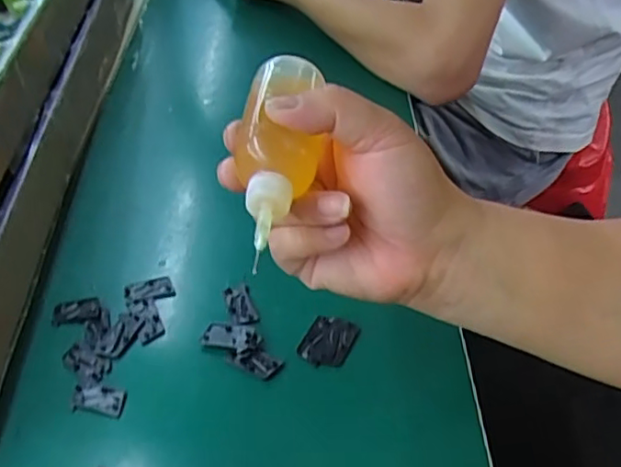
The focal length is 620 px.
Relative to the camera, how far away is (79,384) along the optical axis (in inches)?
14.84

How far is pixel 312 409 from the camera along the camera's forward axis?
1.189ft

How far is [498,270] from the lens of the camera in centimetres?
30.0

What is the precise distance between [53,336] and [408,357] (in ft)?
0.754

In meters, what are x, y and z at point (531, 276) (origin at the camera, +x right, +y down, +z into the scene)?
(0.107, 0.021, 0.301)

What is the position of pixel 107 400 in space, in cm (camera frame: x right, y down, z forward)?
(-12.1, 9.9, 37.0)

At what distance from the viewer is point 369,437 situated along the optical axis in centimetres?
35.0

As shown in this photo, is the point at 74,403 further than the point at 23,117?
No

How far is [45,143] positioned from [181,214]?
0.122 m

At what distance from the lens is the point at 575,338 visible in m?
0.320

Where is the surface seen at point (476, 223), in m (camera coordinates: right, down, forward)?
(0.080, -0.005, 0.298)

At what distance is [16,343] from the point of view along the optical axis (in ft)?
1.291

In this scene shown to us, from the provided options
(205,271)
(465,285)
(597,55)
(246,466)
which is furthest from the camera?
(597,55)

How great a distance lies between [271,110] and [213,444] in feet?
0.637

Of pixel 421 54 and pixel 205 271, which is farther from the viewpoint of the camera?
pixel 421 54

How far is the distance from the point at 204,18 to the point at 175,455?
1.970 feet

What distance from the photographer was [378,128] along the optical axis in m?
0.275

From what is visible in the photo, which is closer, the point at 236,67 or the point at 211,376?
the point at 211,376

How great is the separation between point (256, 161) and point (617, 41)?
0.603m

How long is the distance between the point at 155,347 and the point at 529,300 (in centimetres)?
22.8

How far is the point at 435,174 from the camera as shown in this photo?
28.5 centimetres

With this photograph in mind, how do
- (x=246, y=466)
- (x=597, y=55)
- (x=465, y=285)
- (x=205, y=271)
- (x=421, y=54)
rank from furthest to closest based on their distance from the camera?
1. (x=597, y=55)
2. (x=421, y=54)
3. (x=205, y=271)
4. (x=246, y=466)
5. (x=465, y=285)

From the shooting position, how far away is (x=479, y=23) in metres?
0.535
